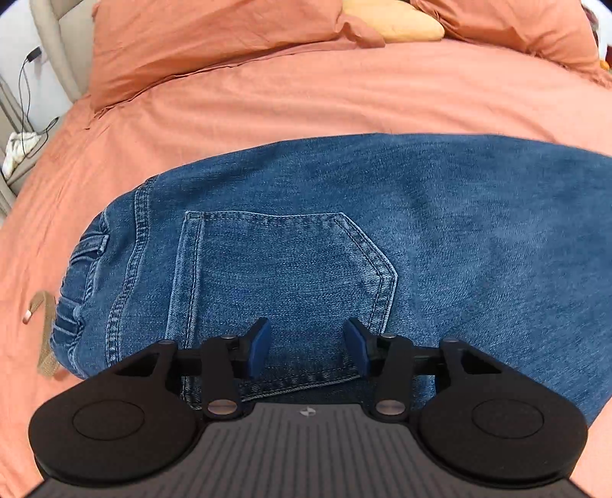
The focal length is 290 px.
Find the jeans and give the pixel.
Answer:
[440,215]

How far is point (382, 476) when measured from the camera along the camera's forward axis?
0.041 metres

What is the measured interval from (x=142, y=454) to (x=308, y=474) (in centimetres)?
3.3

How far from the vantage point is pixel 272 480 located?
0.134ft

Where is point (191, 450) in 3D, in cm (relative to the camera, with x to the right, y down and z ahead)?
(-2.4, 4.0, 4.6)

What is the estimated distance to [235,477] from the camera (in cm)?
4.1

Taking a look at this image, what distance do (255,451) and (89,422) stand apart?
41mm

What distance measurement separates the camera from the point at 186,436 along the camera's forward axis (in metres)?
0.049

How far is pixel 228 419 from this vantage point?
0.058 meters

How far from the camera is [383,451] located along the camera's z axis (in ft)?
0.156

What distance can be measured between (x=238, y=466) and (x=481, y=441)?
5.0 centimetres

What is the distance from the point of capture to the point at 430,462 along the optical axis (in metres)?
0.043

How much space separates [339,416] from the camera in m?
0.059

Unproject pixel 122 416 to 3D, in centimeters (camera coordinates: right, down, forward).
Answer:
(-4.3, 3.7, 5.0)
